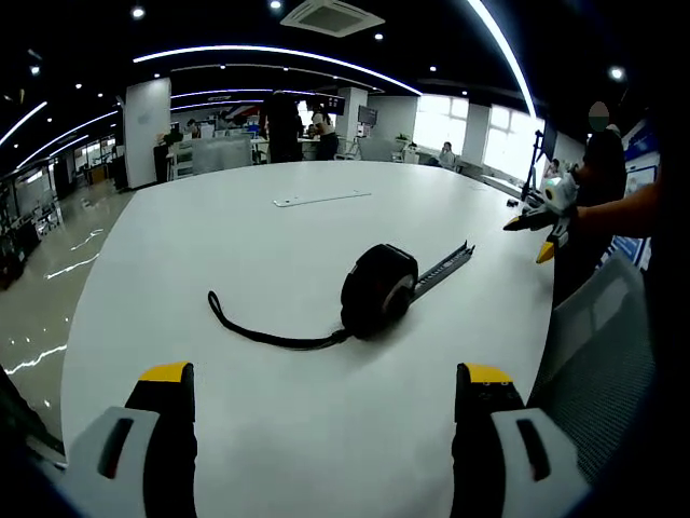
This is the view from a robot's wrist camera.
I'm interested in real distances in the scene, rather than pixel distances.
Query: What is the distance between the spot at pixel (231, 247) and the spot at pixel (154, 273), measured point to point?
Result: 13.6 centimeters.
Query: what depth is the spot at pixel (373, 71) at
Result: 398.8 centimeters.
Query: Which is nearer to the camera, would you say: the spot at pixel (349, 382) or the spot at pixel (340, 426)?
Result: The spot at pixel (340, 426).
